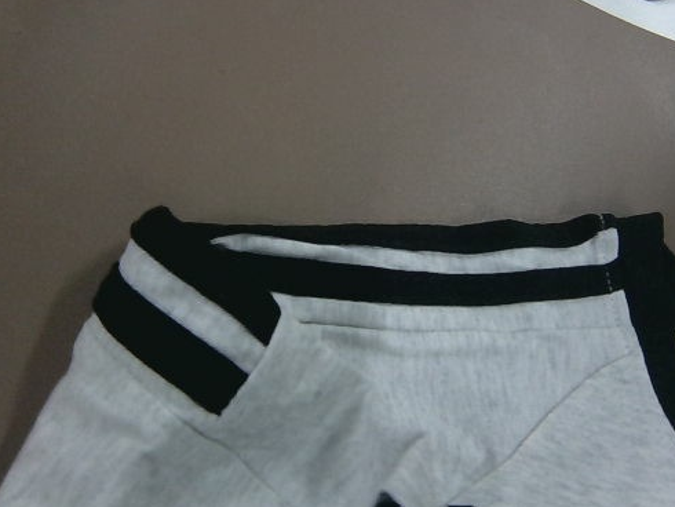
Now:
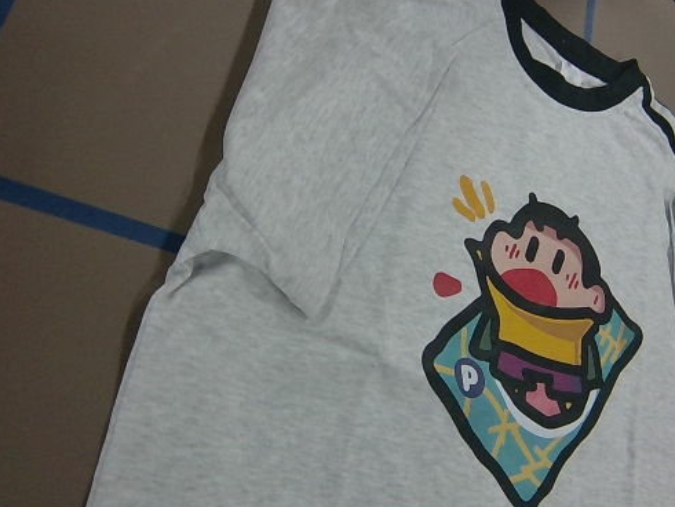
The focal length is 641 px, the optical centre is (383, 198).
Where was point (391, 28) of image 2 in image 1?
[352, 453]
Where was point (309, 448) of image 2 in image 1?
out of view
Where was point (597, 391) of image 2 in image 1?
out of view
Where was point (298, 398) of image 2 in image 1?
out of view
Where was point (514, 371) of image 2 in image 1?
out of view
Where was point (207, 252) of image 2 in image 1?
out of view
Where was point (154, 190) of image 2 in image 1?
out of view
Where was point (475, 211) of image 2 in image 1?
out of view
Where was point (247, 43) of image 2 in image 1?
out of view
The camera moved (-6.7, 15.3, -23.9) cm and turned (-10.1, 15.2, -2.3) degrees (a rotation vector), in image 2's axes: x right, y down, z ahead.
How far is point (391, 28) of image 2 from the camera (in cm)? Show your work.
In image 1: (352, 453)
Lens distortion: small
Corrected for the turn = (352, 453) rotated by (10.1, -15.2, 2.3) degrees = (173, 333)
Shift in y = 333 - 28 = 305 px
Pixels from centre = 333 - 198 = 135 px
Depth = (focal length * move down - pixels from centre * move ahead) / shift = (641 * 15.3 - 135 * (-23.9)) / 305 = (9807.3 - (-3226.5)) / 305 = 13033.8 / 305 = 42.7 cm
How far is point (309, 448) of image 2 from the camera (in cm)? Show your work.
In image 1: out of view, so can't triangulate
Estimated depth ~ 33.8 cm
